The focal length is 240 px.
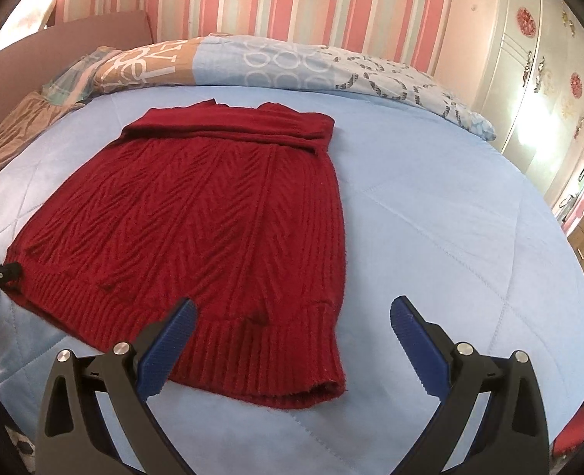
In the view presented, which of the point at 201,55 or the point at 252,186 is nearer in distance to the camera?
the point at 252,186

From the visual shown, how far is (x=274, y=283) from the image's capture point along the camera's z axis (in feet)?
0.609

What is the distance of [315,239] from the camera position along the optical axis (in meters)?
0.224

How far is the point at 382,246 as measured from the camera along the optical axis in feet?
0.815

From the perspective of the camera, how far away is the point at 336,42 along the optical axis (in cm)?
122.5

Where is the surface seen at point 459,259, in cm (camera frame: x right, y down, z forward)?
(21.4, 2.9, 24.9)

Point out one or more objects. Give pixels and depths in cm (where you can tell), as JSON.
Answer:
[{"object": "patterned pillows", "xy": [253, 67], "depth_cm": 63.8}, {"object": "ribbed hem band", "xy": [253, 356]}, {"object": "light blue quilted bedspread", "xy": [445, 225], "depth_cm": 29.2}]

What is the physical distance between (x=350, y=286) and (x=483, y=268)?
20.7 centimetres

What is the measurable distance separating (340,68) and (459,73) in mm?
1048

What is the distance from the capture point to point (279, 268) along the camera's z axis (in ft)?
0.649

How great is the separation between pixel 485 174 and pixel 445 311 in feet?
1.695

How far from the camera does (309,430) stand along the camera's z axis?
12.0cm

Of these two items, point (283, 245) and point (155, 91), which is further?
point (155, 91)

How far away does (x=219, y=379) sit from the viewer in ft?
0.415

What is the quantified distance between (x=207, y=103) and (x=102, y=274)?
476 mm

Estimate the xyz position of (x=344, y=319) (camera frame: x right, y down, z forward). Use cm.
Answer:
(4.4, 6.8, 18.6)

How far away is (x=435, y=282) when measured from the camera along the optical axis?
8.70 inches

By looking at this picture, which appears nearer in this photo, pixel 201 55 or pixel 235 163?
pixel 235 163
